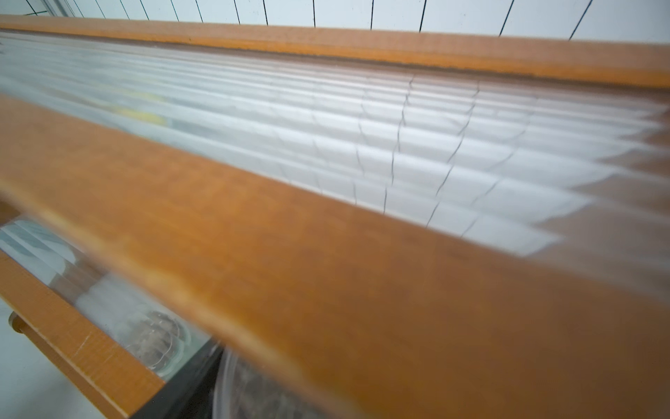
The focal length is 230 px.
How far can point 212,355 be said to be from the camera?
8.0cm

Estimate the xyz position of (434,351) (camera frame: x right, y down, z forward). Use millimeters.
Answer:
(22, 26, 47)

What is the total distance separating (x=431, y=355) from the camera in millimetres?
46

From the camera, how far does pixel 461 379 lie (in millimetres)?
60

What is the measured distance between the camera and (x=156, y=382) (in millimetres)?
134

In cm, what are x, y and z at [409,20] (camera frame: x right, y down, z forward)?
(9.6, -20.3, 27.0)

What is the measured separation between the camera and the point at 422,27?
268 millimetres

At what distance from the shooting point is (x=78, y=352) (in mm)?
145

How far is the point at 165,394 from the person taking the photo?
6.3 cm

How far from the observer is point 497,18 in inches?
9.35

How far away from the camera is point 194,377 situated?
0.070 m

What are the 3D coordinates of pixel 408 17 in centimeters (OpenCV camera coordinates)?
(9.5, -20.5, 26.9)

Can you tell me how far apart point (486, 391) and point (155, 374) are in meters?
0.170
